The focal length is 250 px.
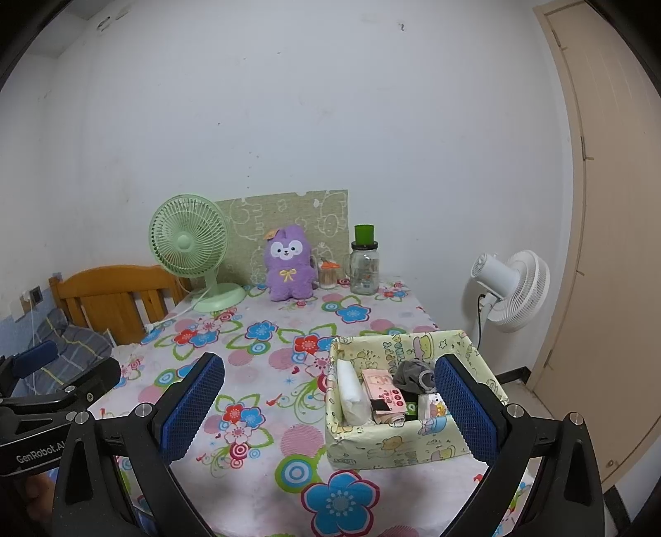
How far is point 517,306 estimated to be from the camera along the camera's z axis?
1.991ft

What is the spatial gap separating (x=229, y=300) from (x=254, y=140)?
483mm

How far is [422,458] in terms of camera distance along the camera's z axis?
0.23 meters

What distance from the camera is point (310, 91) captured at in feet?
2.00

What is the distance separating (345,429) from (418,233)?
2.342ft

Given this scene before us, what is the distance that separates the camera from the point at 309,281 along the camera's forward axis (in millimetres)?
701

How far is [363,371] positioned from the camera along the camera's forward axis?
338mm

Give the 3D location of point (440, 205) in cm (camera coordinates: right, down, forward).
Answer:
(36.9, -25.7, 75.6)

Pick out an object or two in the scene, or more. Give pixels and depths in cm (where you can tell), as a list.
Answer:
- green lid [364, 235]: 64.9 cm
- purple plush toy [289, 264]: 68.5 cm
- yellow patterned fabric box [409, 397]: 29.5 cm
- door [612, 231]
- green desk fan [192, 244]: 54.1 cm
- white floor fan [512, 289]: 65.3 cm

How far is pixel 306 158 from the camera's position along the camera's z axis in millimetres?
692

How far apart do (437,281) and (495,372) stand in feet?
2.36

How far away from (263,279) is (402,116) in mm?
696

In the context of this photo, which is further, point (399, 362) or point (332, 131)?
point (332, 131)

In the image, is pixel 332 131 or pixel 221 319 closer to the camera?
pixel 221 319

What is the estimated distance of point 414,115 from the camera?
2.116 ft

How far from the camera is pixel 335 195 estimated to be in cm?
73.8

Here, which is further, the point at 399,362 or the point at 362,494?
the point at 399,362

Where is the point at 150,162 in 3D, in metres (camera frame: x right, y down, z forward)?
(-0.611, -0.413, 0.645)
